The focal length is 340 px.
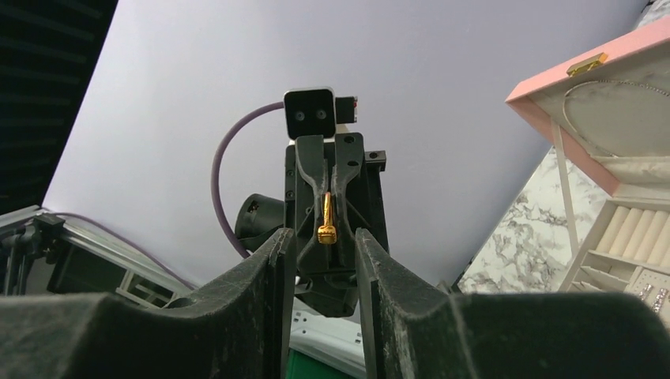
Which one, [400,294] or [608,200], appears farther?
[608,200]

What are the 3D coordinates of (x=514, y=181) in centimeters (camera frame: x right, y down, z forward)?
(38.9, -2.3, 74.5)

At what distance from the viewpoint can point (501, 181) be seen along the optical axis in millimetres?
747

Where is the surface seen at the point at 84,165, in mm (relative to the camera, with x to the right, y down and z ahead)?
(-574, -60, 772)

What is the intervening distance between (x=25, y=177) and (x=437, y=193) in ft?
9.22

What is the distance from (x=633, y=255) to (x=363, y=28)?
57.9 cm

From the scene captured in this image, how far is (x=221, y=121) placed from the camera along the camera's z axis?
0.74 m

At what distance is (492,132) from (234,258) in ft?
2.12

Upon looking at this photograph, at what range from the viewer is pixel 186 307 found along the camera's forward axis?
66 millimetres

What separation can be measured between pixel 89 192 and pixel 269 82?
494 mm

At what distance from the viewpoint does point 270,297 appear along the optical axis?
3.61 inches

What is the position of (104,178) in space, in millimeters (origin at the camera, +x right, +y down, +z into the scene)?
(-532, -29, 777)

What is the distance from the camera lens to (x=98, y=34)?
2286 millimetres

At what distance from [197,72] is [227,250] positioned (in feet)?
1.32

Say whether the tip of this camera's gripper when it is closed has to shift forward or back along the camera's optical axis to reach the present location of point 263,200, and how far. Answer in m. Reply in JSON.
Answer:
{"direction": "forward", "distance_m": 0.186}

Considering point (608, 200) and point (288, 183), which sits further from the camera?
point (608, 200)

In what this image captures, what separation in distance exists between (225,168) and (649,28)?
2.309ft

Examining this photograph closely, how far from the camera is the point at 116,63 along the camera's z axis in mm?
720

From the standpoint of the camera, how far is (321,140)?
0.26 meters

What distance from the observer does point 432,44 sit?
2.264 ft

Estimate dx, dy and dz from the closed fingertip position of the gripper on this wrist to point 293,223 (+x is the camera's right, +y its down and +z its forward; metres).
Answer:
(-0.027, 0.004, 0.103)

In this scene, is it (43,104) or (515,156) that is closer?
(515,156)

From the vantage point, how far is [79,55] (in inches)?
87.98

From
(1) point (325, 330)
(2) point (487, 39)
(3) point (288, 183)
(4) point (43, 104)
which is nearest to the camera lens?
(3) point (288, 183)

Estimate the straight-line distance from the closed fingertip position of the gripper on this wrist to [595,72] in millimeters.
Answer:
281

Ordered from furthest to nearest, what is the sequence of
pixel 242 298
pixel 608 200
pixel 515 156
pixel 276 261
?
pixel 515 156
pixel 608 200
pixel 276 261
pixel 242 298

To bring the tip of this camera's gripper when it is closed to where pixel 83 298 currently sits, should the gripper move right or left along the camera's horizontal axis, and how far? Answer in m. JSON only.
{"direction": "left", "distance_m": 0.020}
